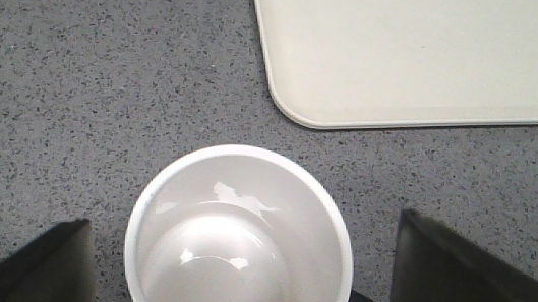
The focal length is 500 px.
What's the horizontal offset of the mug @ (237, 261) from the tool tip in this view? Report lengths in cm.
Answer:
left: 0.2 cm
Could you work out how far sideways the hand must move to line up with the plate @ (407, 16)? Report lengths in cm.
Answer:
right: 13.5 cm
Does the robot need to move its hand up or down, as its camera sees things, to point at the plate @ (407, 16)?
Answer:
up
Along the tool's pointing axis, how far past the tip is the plate @ (407, 16)? Report lengths in cm.
Answer:
31.4 cm
